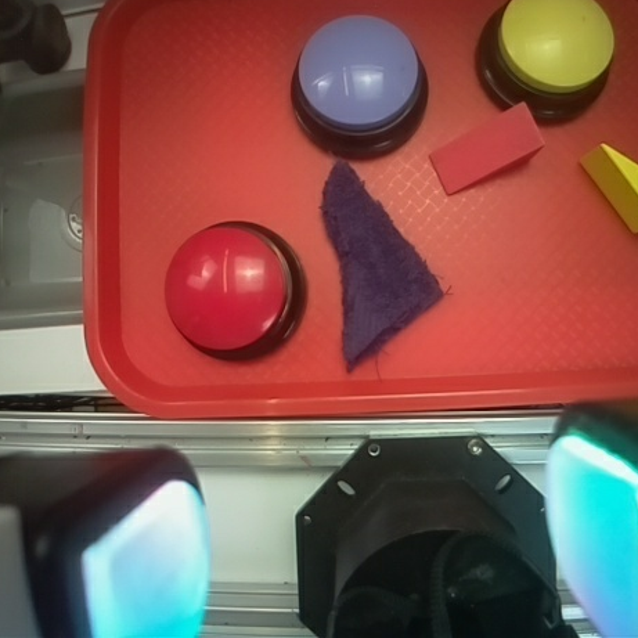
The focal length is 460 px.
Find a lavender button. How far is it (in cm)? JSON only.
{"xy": [359, 78], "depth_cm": 26.0}
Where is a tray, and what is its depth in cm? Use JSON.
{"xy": [141, 140], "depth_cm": 29.2}
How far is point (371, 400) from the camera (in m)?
0.281
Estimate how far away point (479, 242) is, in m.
0.292
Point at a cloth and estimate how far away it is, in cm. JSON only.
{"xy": [367, 265], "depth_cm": 28.0}
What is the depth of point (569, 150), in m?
0.297
